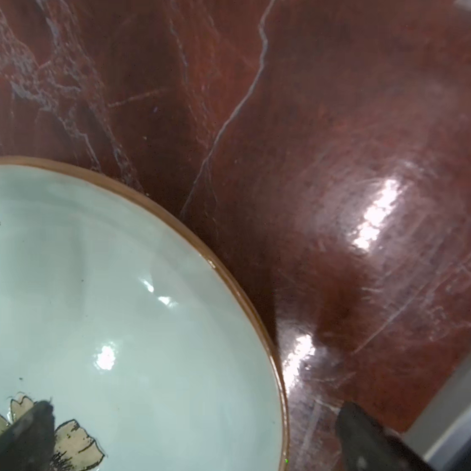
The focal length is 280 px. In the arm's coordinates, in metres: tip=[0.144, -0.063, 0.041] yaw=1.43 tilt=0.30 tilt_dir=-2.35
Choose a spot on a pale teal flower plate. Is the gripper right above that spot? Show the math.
Pale teal flower plate: at (79, 326)
Going straight down, the gripper lands at: (208, 370)
Gap right in the image ≈ -0.063 m
Gap up in the image ≈ 0.006 m
Image right, in the arm's axes = (cos(yaw), sin(yaw)) = (cos(1.43), sin(1.43)) = (0.140, 0.990)
Image up, in the arm's axes = (-sin(yaw), cos(yaw)) = (-0.990, 0.140)
Move = gap right · image right + gap up · image up = -0.063 · (0.140, 0.990) + 0.006 · (-0.990, 0.140) = (-0.015, -0.062) m
Target = tip + move = (0.144, -0.063) + (-0.015, -0.062) = (0.129, -0.125) m
Distance to move = √((-0.015)² + (-0.062)²) = 0.064 m
Lined up (within 0.02 m)? 0.064 ≥ 0.02, so no
